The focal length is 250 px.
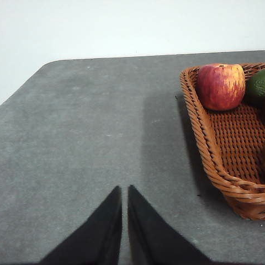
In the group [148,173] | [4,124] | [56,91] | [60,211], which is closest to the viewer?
[60,211]

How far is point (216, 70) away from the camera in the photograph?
36.3cm

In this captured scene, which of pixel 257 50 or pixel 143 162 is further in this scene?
pixel 257 50

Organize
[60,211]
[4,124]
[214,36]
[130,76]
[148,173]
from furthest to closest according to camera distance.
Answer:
[214,36]
[130,76]
[4,124]
[148,173]
[60,211]

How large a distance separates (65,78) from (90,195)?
16.02 inches

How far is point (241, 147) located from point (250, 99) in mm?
114

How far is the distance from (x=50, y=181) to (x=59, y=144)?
0.077 metres

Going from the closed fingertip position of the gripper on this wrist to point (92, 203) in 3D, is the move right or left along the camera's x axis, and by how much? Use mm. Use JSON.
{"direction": "left", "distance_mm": 40}

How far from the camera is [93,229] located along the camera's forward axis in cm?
8.3

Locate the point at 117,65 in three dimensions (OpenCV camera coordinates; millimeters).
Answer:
(-41, -179, 668)

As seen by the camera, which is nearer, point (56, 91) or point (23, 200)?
point (23, 200)

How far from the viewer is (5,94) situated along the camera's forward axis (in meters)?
0.779

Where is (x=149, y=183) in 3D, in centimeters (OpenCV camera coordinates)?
(2.0, 5.9, 28.8)

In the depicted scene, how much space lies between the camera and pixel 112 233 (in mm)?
90

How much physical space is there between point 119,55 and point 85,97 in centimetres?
25.9

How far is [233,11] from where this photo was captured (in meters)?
0.638

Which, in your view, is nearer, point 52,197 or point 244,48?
point 52,197

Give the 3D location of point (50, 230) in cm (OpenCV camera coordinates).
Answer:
(-7.9, 9.6, 24.3)

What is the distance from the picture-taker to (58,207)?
0.266 m

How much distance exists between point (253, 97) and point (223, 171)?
0.224m

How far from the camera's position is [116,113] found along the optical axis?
1.427ft

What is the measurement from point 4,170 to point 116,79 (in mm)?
332

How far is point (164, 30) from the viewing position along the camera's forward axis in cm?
66.7

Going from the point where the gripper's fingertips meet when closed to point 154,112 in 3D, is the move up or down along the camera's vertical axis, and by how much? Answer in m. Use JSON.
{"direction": "up", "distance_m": 0.064}

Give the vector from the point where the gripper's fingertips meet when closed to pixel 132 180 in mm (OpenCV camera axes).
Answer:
(2, 27, 172)

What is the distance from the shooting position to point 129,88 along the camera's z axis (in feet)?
1.724

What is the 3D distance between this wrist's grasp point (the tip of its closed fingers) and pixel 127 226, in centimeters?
13.5
